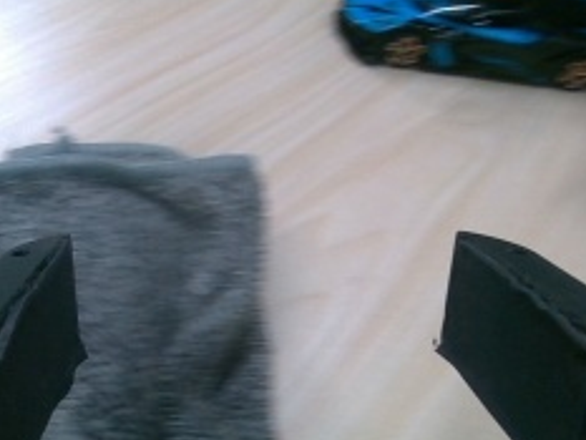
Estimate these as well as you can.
What's the z-distance of point 74,353 from the camera, in cm? A rough figure will do. Answer: 9 cm
The cloth at pixel 154,260: less than 30 cm from camera? Answer: yes
Estimate, in the real 3D scene, the distance from the cloth at pixel 154,260 to point 74,353. Answer in cm. A rough figure will do. Answer: 7 cm
ok so point 413,373 and point 358,132, which one is further away from the camera in this shot Answer: point 358,132
How far does point 536,177 lie from the point of view of this shot, in cm? A rough figure will do. Answer: 26 cm
